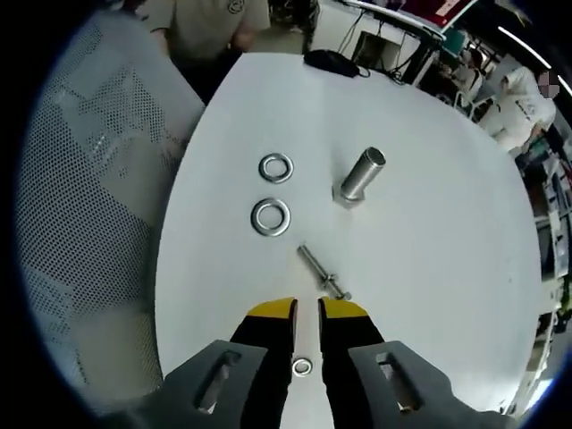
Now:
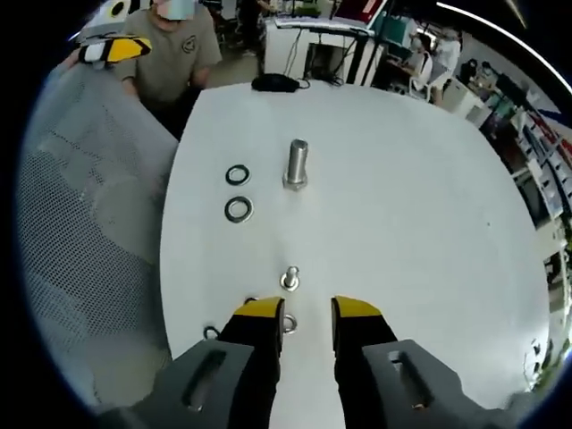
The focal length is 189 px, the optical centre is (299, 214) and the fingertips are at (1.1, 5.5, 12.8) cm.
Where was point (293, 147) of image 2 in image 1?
[365, 158]
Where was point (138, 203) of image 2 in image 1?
[150, 161]
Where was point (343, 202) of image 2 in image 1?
[398, 233]
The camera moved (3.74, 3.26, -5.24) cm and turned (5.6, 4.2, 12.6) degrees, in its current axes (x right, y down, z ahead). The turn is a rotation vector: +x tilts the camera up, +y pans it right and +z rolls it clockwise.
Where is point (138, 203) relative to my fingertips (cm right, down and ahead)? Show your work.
In image 1: (150, 161)
Lens distortion: too large to triangulate
Estimated depth ≈ 19.6 cm
Right of the camera ≈ -22.7 cm
Down from the camera ≈ -1.7 cm
Offset = (right, down, depth) - fingertips = (-22.7, -1.7, 19.6) - (1.1, 5.5, 12.8) = (-23.8, -7.2, 6.8) cm
Between the fingers? no
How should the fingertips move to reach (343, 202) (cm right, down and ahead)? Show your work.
In image 1: (398, 233)
Lens distortion: too large to triangulate
Estimated depth ≈ 24.4 cm
Right of the camera ≈ 5.8 cm
Down from the camera ≈ -1.7 cm
Offset = (right, down, depth) - fingertips = (5.8, -1.7, 24.4) - (1.1, 5.5, 12.8) = (4.7, -7.2, 11.6) cm
Between the fingers? no
